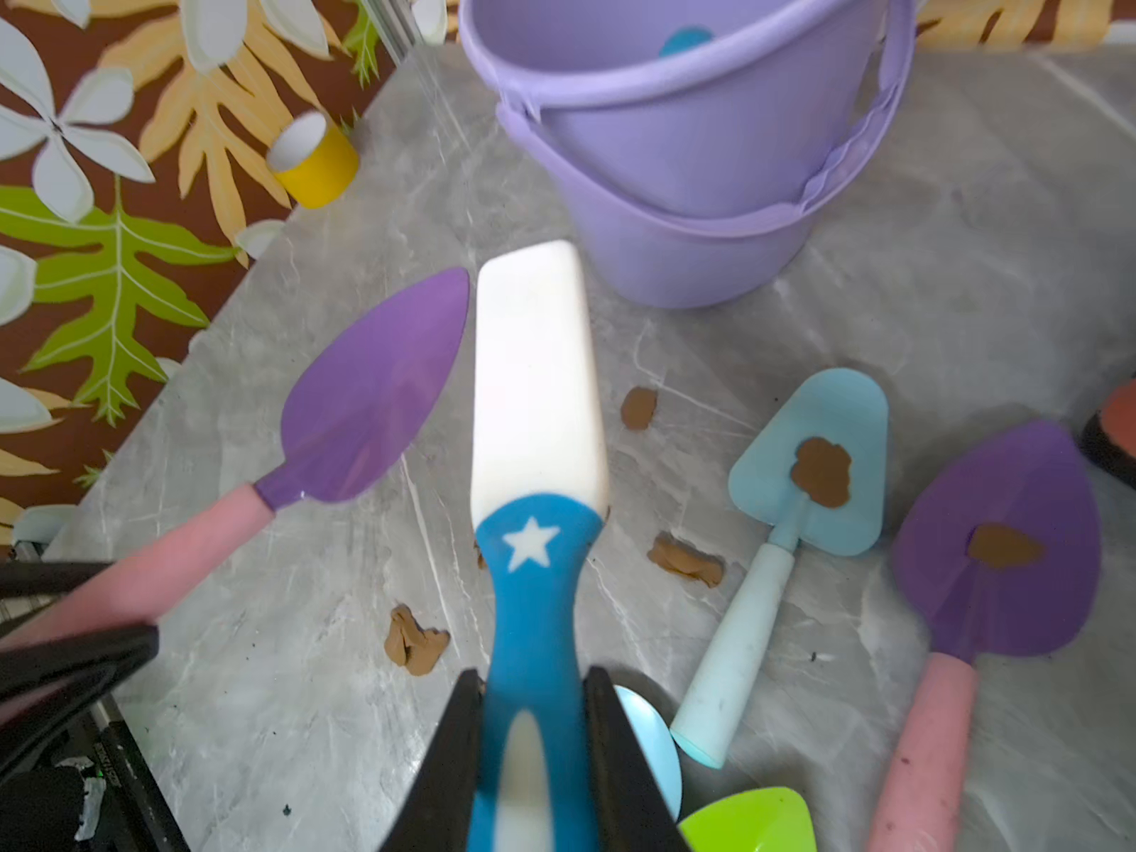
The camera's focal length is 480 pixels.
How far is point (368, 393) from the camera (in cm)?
18.9
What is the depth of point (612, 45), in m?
0.31
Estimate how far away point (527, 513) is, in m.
0.11
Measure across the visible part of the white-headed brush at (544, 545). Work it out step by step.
Actual size ≈ 2.4 cm
Endpoints: (480, 545), (590, 546)
Apparent size = √((590 - 480)² + (546 - 545)²) = 110 px
